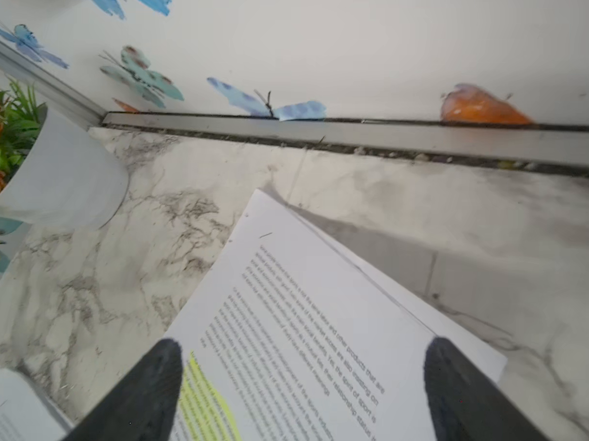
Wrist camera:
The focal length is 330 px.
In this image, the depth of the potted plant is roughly 0.330 m.
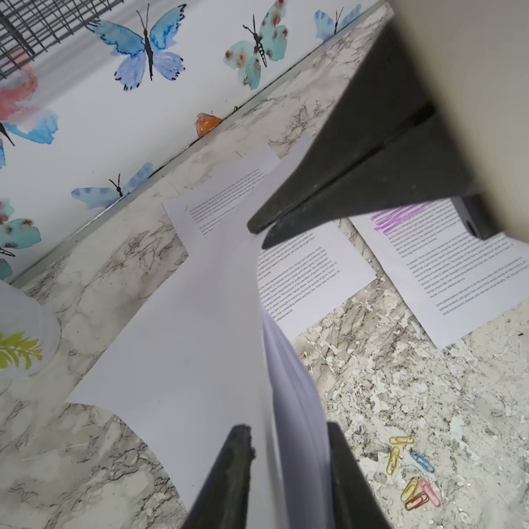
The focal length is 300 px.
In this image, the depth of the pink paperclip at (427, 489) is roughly 0.324 m.
